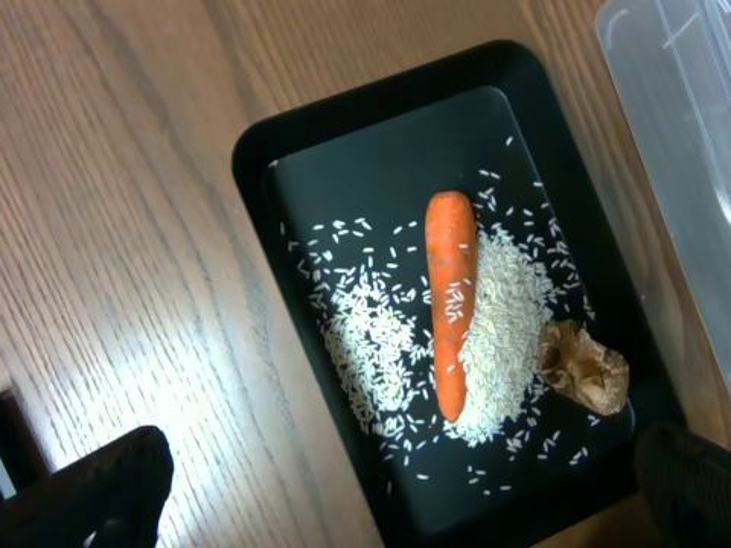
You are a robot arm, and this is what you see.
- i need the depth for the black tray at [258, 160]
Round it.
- 0.30 meters
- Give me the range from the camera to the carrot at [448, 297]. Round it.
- 0.28 meters
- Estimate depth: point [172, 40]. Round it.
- 0.31 meters
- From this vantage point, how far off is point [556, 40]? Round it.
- 0.32 meters
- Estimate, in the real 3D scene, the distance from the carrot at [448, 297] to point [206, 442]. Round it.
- 0.17 meters
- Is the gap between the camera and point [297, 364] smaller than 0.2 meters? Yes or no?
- no
